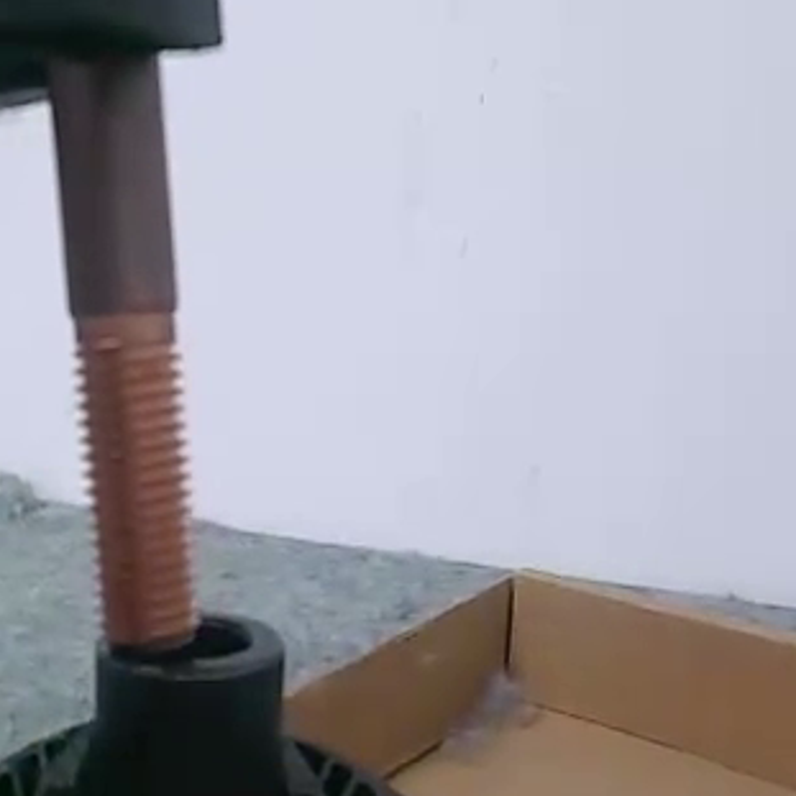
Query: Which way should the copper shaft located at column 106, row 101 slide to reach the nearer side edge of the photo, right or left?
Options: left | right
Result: left
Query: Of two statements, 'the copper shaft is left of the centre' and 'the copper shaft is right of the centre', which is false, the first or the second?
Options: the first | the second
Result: the second
